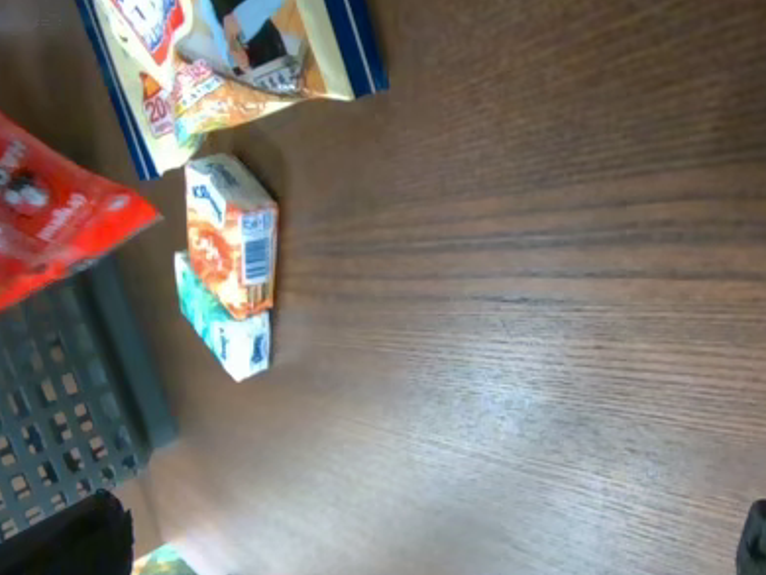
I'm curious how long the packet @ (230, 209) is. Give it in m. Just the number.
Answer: 0.086
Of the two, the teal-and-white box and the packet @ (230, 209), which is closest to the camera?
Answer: packet
